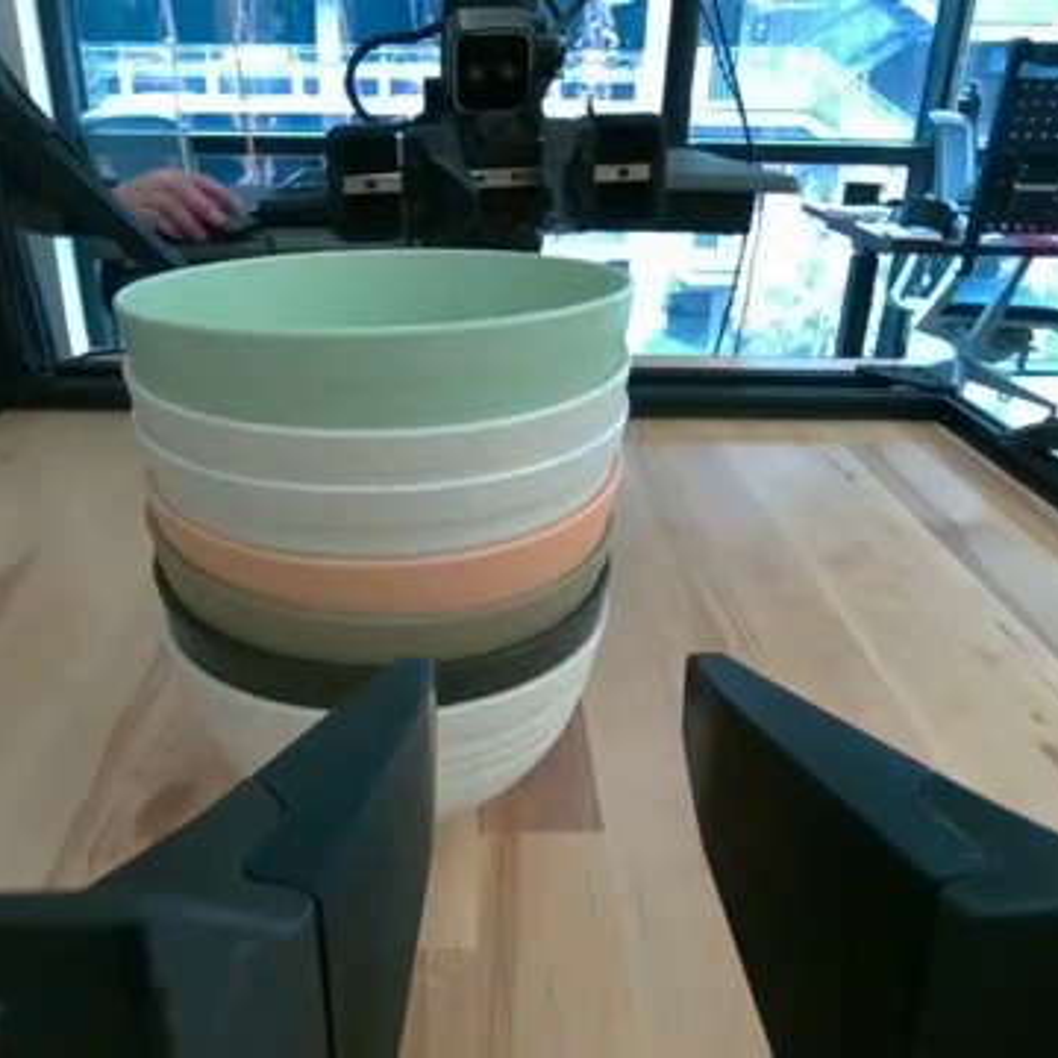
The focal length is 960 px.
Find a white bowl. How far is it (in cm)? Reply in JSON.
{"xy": [310, 456], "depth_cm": 22.8}
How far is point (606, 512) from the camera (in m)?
0.288
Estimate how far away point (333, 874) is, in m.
0.061
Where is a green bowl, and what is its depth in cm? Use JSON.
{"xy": [357, 339], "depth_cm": 21.5}
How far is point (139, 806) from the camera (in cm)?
33.8
